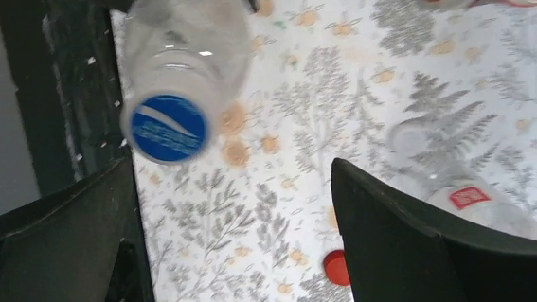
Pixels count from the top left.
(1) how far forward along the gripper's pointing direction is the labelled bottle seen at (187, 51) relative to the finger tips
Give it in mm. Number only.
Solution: 24
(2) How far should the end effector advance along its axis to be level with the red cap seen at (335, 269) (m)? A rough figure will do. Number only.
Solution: 0.06
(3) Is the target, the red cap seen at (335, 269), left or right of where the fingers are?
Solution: right
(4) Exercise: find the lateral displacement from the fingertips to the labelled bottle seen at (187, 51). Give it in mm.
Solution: left by 16
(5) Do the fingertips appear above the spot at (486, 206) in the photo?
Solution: yes
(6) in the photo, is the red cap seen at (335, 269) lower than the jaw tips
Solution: yes
